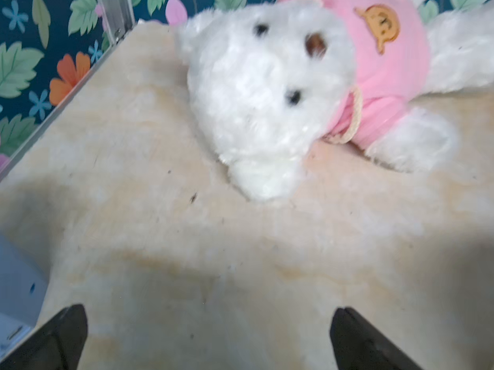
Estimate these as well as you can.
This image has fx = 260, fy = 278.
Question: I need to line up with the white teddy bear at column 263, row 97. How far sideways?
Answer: Right by 3.3cm.

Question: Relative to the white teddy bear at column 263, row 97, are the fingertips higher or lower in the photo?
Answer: Lower.

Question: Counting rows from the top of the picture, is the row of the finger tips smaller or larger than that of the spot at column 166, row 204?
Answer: Larger.

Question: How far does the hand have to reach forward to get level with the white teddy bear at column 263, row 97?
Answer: Approx. 11.2cm.

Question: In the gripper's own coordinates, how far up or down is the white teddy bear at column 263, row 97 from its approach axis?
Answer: Up by 5.0cm.

